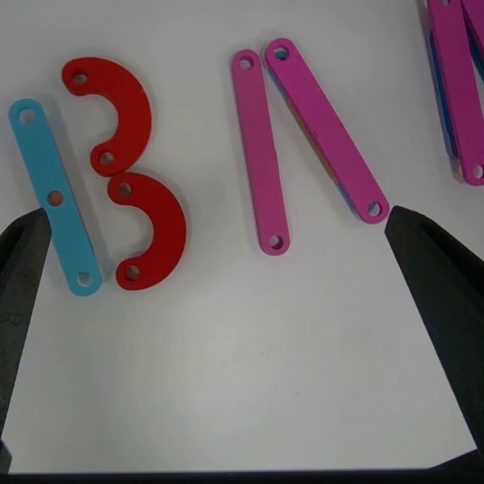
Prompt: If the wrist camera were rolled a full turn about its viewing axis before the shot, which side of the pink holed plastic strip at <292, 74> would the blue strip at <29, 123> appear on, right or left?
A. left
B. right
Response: A

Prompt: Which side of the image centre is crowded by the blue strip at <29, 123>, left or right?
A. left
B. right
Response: A

